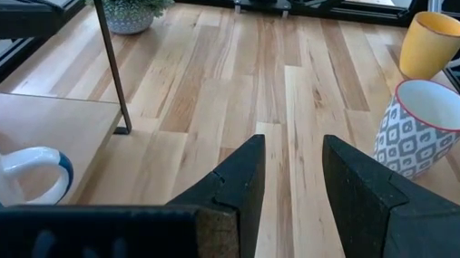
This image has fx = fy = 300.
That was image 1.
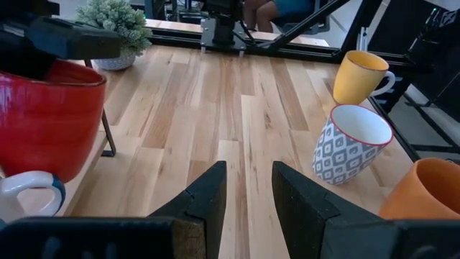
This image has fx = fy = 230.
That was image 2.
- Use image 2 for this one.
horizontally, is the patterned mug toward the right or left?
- Right
